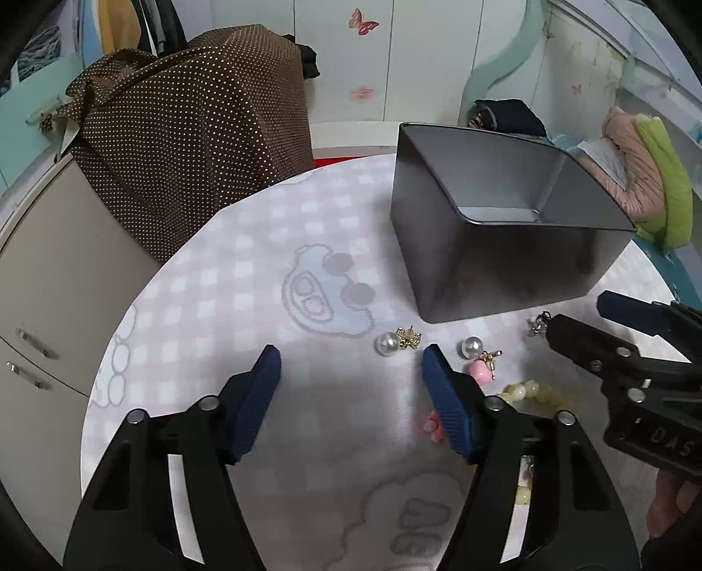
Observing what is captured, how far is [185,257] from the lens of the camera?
164 mm

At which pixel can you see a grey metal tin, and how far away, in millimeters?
(505, 246), 91 millimeters

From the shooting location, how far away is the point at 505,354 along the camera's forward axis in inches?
4.83

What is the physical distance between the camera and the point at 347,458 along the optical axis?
97 millimetres

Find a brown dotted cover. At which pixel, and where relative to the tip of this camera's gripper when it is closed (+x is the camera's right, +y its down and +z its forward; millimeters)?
(189, 145), offset (-308, -297, 265)

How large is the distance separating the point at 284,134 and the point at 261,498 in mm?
698

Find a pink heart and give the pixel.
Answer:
[480, 373]

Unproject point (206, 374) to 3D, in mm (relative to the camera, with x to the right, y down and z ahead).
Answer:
(-73, 46, 117)

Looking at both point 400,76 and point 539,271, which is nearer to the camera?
point 539,271

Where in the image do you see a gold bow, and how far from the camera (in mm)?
[409,340], 130 mm

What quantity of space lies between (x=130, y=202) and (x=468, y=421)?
784 mm

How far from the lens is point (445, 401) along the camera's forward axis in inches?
3.36

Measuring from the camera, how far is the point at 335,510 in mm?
82

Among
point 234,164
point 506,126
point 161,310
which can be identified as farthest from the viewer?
point 506,126

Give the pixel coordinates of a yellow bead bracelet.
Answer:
[533,391]

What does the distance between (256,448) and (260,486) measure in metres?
0.019

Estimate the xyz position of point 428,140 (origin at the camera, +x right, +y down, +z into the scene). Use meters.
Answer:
(0.047, -0.086, 0.143)

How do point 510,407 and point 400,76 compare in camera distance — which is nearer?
point 510,407

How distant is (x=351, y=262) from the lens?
0.524 ft

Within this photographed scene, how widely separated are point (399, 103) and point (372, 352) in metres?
1.262

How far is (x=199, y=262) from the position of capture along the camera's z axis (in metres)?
0.161

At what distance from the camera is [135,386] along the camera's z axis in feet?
0.353
